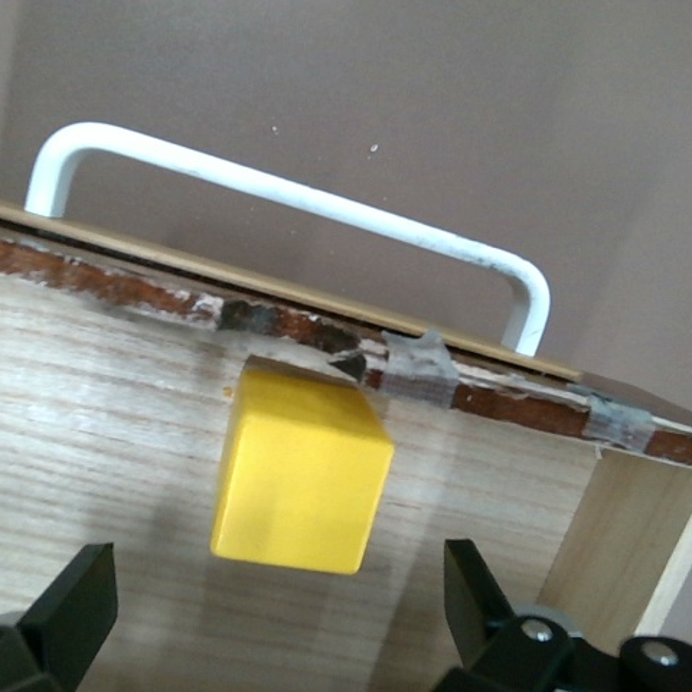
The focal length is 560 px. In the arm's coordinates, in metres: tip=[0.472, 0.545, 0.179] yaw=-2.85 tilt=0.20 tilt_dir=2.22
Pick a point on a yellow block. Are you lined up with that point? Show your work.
Yellow block: pixel (302, 464)
Going straight down, the gripper lands at: (281, 548)
Error right in the image ≈ 0.007 m
Error up in the image ≈ 0.027 m
Image right, in the arm's axes = (cos(yaw), sin(yaw)) = (cos(-2.85), sin(-2.85)) = (-0.958, -0.287)
Image up, in the arm's axes = (-sin(yaw), cos(yaw)) = (0.287, -0.958)
Move = error right × image right + error up × image up = 0.007 × (-0.958, -0.287) + 0.027 × (0.287, -0.958) = (0.001, -0.028) m
New position = tip + move = (0.472, 0.545) + (0.001, -0.028) = (0.473, 0.517) m
Length of the move = √(0.001² + (-0.028)²) = 0.028 m
Lined up (within 0.02 m)? 0.028 ≥ 0.02, so no
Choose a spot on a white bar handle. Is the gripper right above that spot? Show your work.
White bar handle: pixel (287, 202)
Going straight down, the gripper lands at: (281, 548)
Error right in the image ≈ 0.006 m
Error up in the image ≈ 0.097 m
Image right, in the arm's axes = (cos(yaw), sin(yaw)) = (cos(-2.85), sin(-2.85)) = (-0.958, -0.287)
Image up, in the arm's axes = (-sin(yaw), cos(yaw)) = (0.287, -0.958)
Move = error right × image right + error up × image up = 0.006 × (-0.958, -0.287) + 0.097 × (0.287, -0.958) = (0.022, -0.095) m
New position = tip + move = (0.472, 0.545) + (0.022, -0.095) = (0.494, 0.450) m
Length of the move = √(0.022² + (-0.095)²) = 0.098 m
Lined up (within 0.02 m)? 0.098 ≥ 0.02, so no
